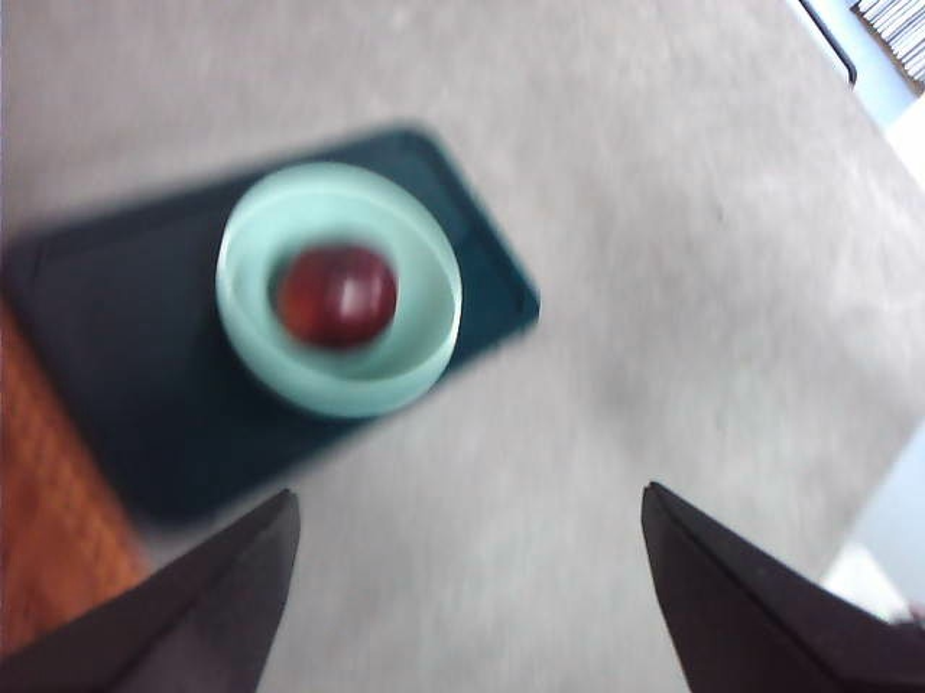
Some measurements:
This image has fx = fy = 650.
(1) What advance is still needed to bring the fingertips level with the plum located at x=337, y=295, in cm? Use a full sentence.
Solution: To be level with the plum located at x=337, y=295, the gripper must still advance 21.0 cm.
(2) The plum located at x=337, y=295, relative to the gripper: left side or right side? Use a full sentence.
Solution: Relative to the end effector, the plum located at x=337, y=295 falls on the left.
